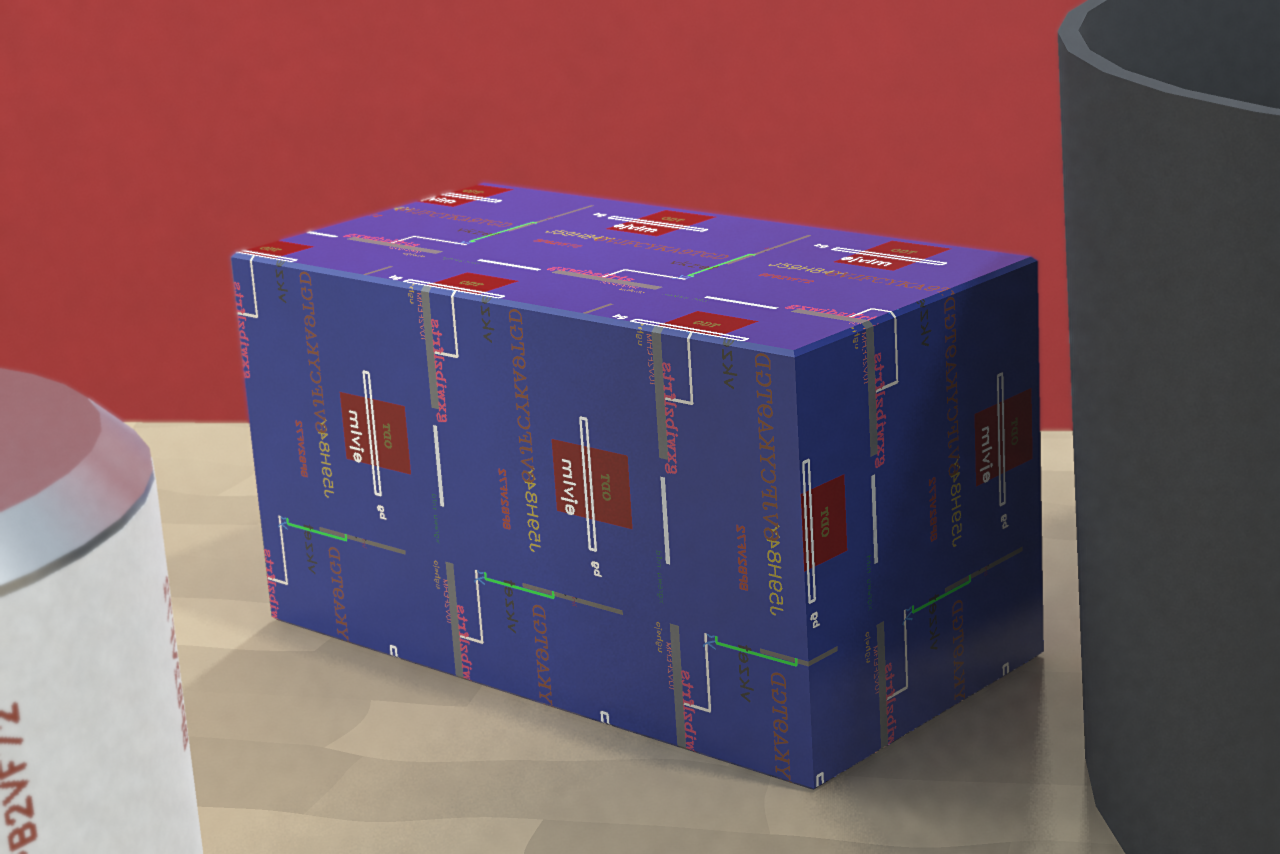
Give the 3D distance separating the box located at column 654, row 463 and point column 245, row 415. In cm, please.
258.9

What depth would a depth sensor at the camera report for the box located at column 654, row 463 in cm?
39.7

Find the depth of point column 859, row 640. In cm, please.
39.5

